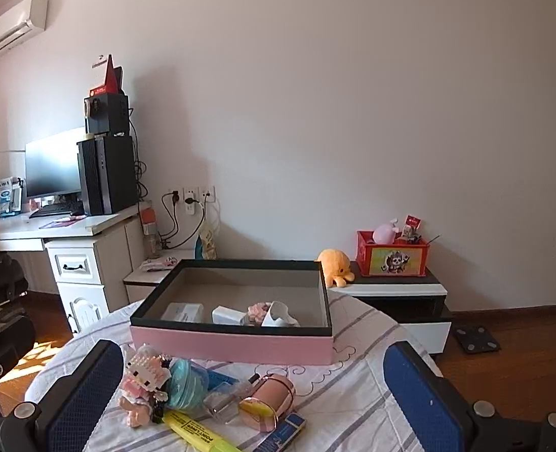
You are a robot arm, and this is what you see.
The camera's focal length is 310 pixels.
Can you tell me which is farther away, the spot at (117,449) or the spot at (443,75)? spot at (443,75)
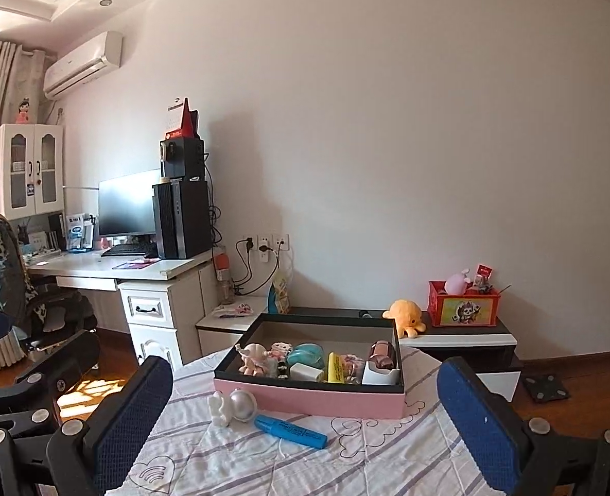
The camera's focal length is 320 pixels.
Can you tell me which is farther away, the spot at (158,124) or the spot at (511,180)? spot at (158,124)
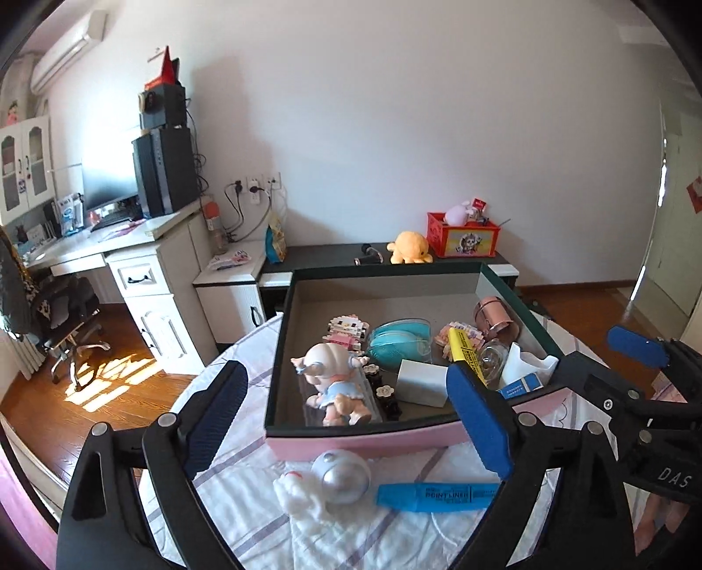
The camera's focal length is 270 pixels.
Can you tell me which is farther away, the spot at (254,417) or the spot at (489,462)? spot at (254,417)
